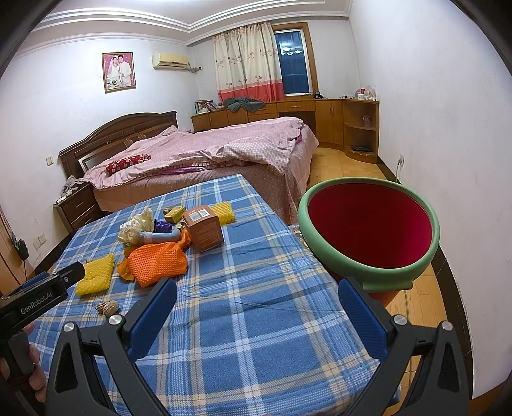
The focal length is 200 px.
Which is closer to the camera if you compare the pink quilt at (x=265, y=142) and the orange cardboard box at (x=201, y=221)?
The orange cardboard box.
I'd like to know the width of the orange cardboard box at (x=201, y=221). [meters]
0.044 meters.
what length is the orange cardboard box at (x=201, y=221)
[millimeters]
64 millimeters.
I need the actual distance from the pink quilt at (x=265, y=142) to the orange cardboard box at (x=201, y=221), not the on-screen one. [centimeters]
79.3 centimeters.
